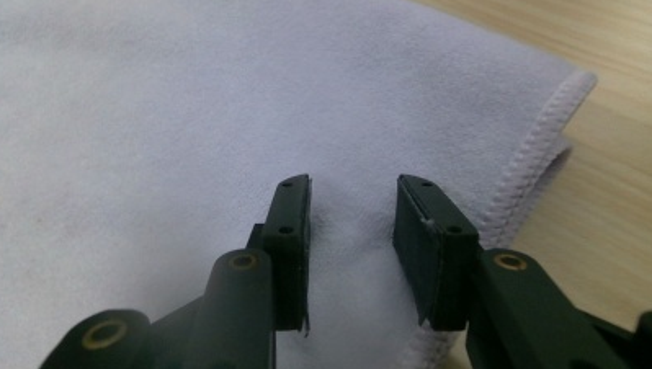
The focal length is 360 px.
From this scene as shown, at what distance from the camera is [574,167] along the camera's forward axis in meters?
0.122

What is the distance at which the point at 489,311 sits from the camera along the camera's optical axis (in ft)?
0.199

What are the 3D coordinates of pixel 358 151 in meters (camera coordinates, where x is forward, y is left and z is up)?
(0.114, -0.010, 0.011)

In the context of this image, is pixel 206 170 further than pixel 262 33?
No

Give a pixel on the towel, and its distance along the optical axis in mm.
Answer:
(165,102), 146 mm

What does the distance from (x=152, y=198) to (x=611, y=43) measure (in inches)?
7.36

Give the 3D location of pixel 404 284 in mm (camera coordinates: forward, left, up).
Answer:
(91, -20, -26)

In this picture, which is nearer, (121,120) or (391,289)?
(391,289)

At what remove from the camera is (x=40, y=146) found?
0.144 metres

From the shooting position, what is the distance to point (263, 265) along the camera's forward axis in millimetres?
66

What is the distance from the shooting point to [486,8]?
15.9 cm

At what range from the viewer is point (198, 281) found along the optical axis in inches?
3.95

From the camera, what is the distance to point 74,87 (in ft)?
0.524

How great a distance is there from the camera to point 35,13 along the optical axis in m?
0.181

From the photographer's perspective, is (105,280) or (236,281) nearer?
(236,281)

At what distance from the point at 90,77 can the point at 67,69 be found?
14 millimetres

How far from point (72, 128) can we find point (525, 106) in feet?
0.555
